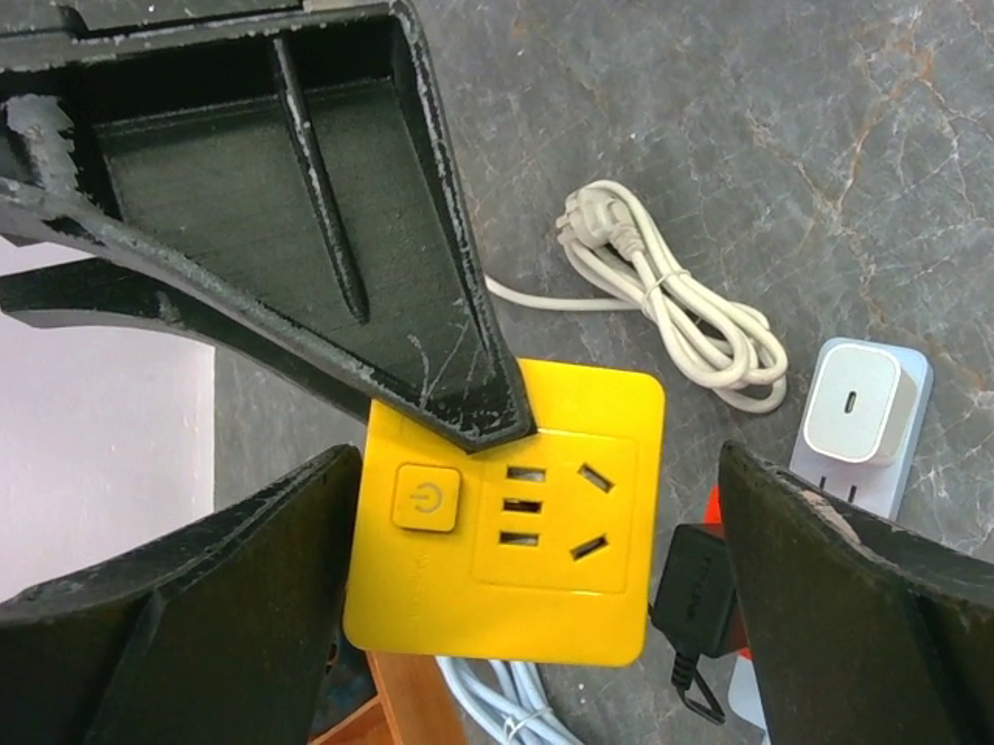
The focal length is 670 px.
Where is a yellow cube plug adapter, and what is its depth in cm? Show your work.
Pixel: (505, 531)
Edge pixels: (360, 497), (653, 522)
Size in the image = √((653 - 360)² + (522 - 497)²) = 294 px
Actual size ≈ 5.7 cm
Distance = focal length × actual size / size in the image = 670 × 5.7 / 294 = 13.0 cm
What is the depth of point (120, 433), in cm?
63.3
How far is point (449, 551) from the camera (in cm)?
12.7
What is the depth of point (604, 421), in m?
0.135
